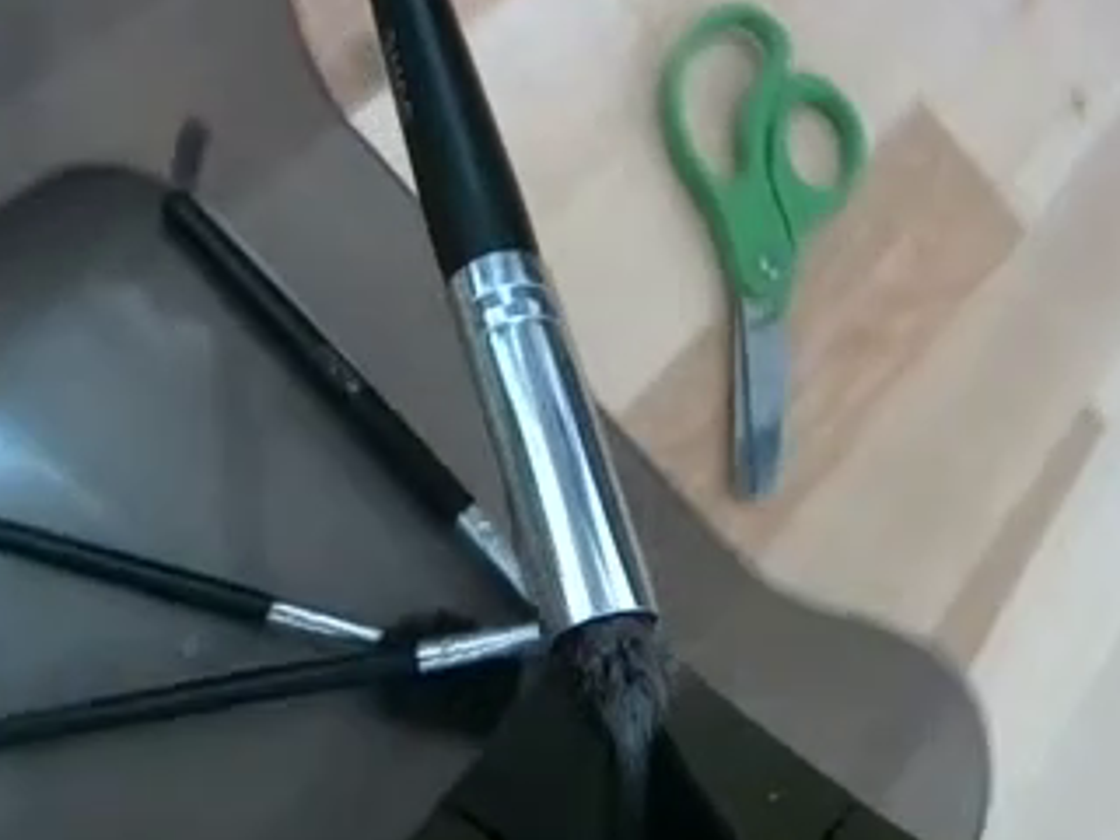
need width of the silver ferrule located at [575, 547]
Report lengths in cm. No need to be exact. Leave out the unit.
1
Which is the more faraway one, the silver ferrule located at [575, 547] or the green scissors?
green scissors
Could you work out the distance between the silver ferrule located at [575, 547] and the green scissors located at [764, 208], in cm? No need to be exact. Leave out the unit.
19
